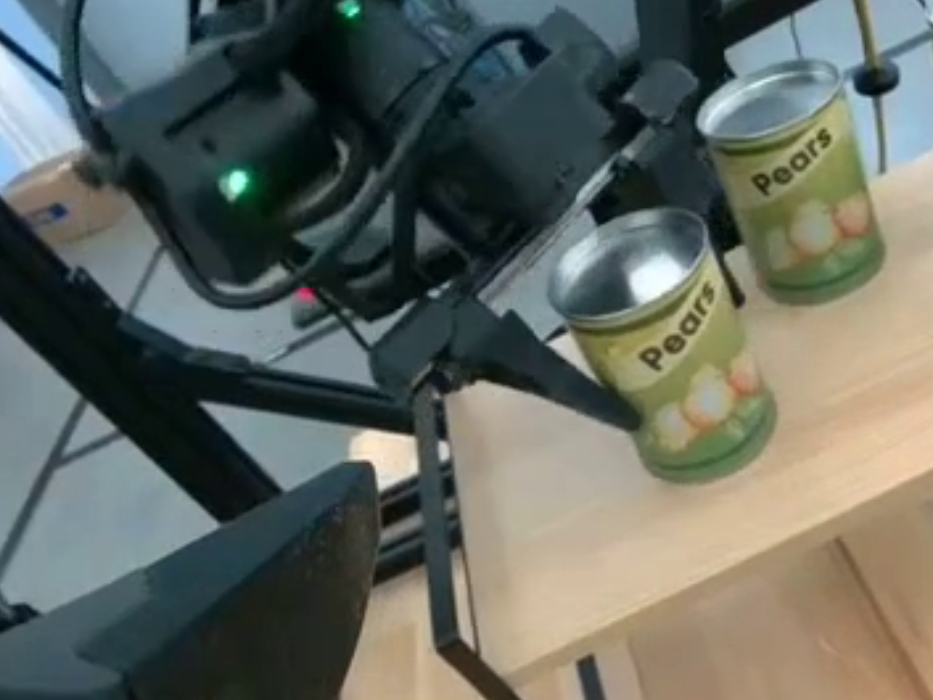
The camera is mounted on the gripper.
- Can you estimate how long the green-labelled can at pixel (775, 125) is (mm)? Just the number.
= 112
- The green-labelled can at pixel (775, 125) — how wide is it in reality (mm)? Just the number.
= 61
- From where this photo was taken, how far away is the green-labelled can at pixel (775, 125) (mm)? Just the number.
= 389
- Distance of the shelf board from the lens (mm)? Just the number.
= 367
